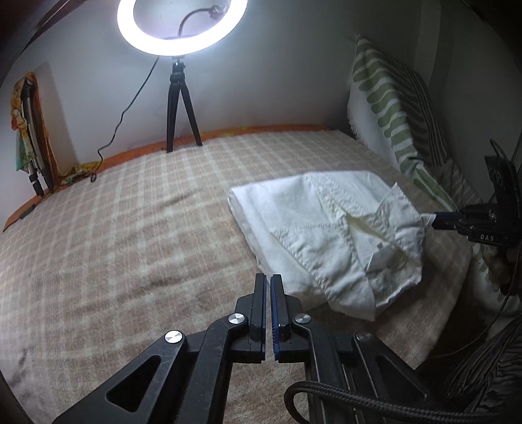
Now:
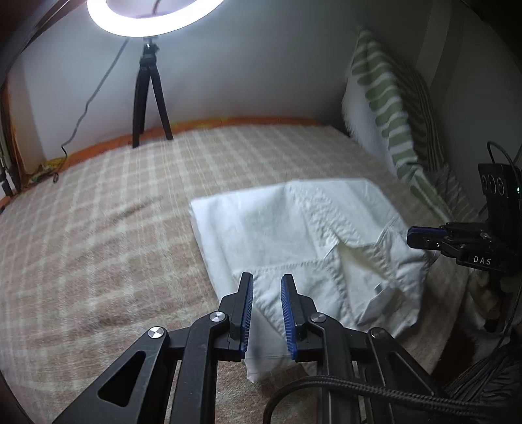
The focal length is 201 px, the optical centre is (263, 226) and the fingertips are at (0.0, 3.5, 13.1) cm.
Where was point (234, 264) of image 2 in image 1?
[270, 226]
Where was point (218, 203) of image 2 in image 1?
[252, 188]
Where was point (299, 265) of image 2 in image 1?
[316, 226]
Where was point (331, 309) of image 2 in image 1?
[344, 257]
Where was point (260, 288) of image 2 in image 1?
[290, 240]
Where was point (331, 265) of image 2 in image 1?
[341, 227]
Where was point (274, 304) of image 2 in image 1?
[301, 250]
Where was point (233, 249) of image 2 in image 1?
[268, 217]
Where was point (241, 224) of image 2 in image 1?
[272, 201]
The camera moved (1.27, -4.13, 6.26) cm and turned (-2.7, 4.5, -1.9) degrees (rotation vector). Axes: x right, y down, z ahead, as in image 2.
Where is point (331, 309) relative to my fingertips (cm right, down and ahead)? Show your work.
Match in image 1: (344, 257)
Lens distortion: too large to triangulate
Depth by eye ≈ 15.7 cm
Right of the camera ≈ 6.0 cm
Down from the camera ≈ 7.2 cm
From the fingertips = (right, down, depth) - fingertips = (6.0, 7.2, 15.7) - (0.0, 3.5, 13.1) = (6.0, 3.7, 2.6) cm
Between the fingers? no
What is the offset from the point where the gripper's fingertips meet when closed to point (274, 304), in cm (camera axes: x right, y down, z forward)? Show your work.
Match in image 1: (301, 250)
Lens distortion: small
Corrected for the turn = (301, 250) rotated by (2.7, -4.5, 1.9) degrees = (284, 241)
Parallax in y = 241 - 304 = -63 px
Pixels from centre = 241 - 226 = 15 px
Depth = (focal length × move down - pixels from centre × move ahead) / parallax = (201 × (-4.13) - 15 × 6.26) / (-63) = (-830.13 - 93.9) / (-63) = -924.03 / (-63) = 14.7 cm
Right of the camera ≈ 0.9 cm
Down from the camera ≈ 6.0 cm
From the fingertips = (right, down, depth) - fingertips = (0.9, 6.0, 14.7) - (0.0, 3.5, 13.1) = (0.9, 2.5, 1.6) cm
Between the fingers? no
